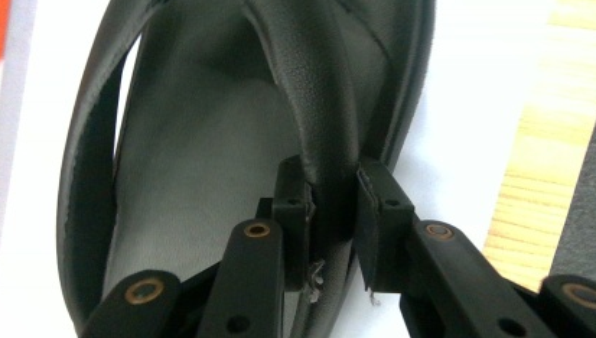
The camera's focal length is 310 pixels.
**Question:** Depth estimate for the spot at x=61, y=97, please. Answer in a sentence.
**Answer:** The distance between the camera and the spot at x=61, y=97 comes out to 0.152 metres.

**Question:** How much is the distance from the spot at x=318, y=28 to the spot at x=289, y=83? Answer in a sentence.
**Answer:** The distance from the spot at x=318, y=28 to the spot at x=289, y=83 is 0.015 metres.

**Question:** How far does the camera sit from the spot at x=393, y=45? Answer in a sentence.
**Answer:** The spot at x=393, y=45 lies at roughly 0.115 metres from the camera.

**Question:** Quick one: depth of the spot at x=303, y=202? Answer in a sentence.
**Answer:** The camera is separated from the spot at x=303, y=202 by 0.078 metres.

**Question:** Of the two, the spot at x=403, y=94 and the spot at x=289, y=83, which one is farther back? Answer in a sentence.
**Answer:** Between the spot at x=403, y=94 and the spot at x=289, y=83, the more distant from the lens is the spot at x=403, y=94.

